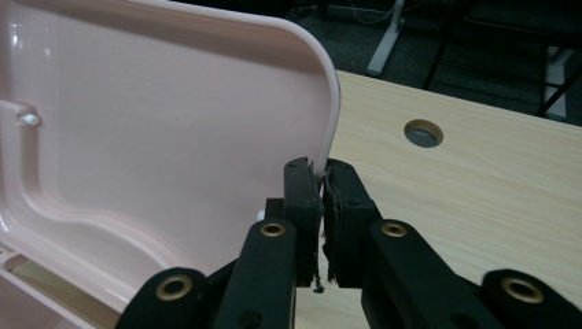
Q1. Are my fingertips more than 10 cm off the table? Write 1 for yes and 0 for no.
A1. 1

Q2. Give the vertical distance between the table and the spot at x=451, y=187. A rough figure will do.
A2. The spot at x=451, y=187 is 0 cm above the table.

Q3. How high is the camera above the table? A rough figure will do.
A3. The camera is 30 cm above the table.

